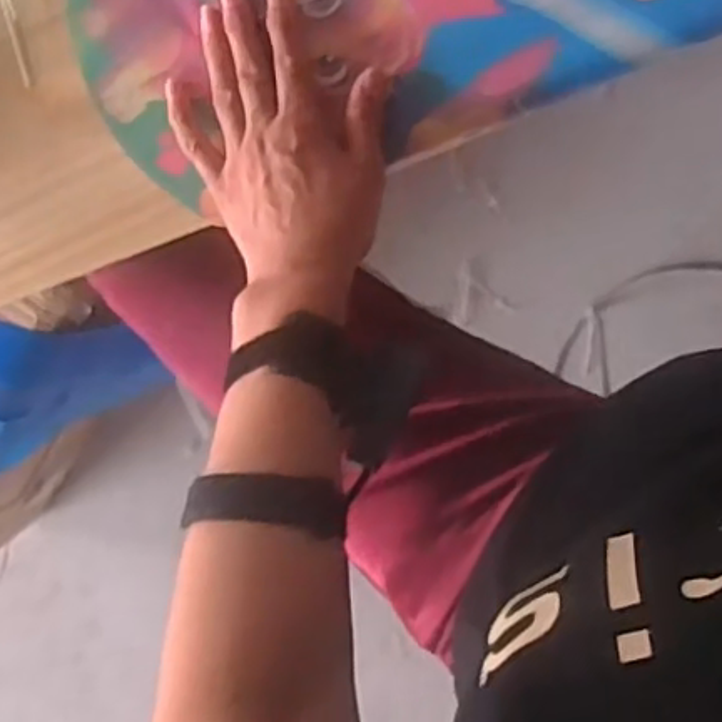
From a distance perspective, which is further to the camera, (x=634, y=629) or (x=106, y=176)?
(x=106, y=176)

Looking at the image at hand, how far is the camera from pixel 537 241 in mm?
1108

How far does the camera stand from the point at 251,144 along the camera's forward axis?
551mm

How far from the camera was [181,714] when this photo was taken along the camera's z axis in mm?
413

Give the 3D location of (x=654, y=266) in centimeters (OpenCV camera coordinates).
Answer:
(35.7, -11.3, 109.1)

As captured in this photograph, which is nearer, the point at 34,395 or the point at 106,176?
the point at 106,176

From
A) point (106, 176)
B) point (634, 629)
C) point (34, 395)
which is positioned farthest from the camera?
point (34, 395)

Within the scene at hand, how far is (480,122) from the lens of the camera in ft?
1.834

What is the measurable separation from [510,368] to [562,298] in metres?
0.494

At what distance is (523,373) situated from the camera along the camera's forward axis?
2.128 feet

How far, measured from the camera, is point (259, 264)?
555 millimetres

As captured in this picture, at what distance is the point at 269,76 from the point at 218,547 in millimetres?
270

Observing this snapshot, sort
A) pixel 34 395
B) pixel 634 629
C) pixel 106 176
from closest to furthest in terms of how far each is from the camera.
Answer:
pixel 634 629 < pixel 106 176 < pixel 34 395

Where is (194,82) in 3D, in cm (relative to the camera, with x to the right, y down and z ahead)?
(-10.0, -17.2, 57.6)

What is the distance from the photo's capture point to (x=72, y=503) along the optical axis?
1.300 metres

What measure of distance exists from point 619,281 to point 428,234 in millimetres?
240

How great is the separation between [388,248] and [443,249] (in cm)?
6.7

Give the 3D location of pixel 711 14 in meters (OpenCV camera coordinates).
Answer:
(0.209, -0.207, 0.511)

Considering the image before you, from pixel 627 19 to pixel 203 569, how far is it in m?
0.376

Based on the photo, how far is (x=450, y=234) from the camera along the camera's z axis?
3.690 feet

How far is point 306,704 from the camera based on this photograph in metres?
0.420
